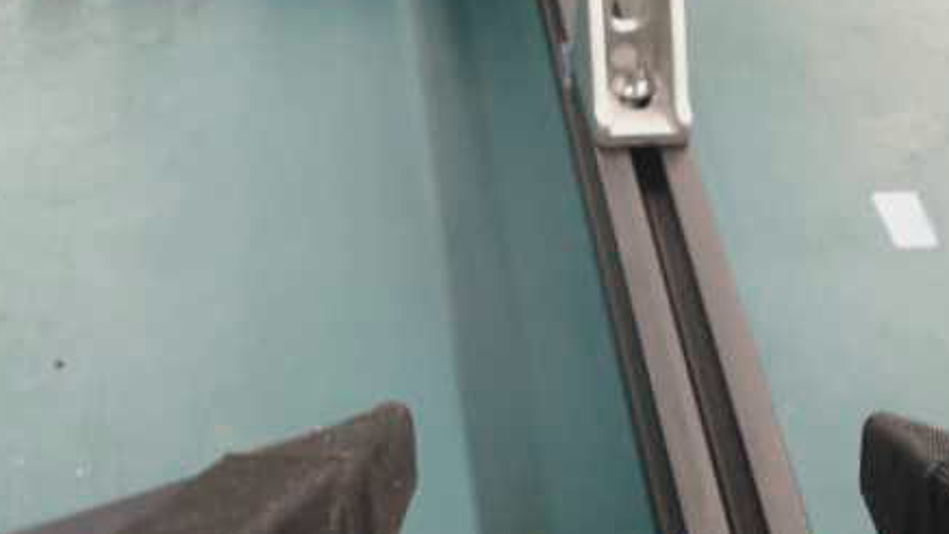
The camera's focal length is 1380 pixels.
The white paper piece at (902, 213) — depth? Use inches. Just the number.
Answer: 12.5
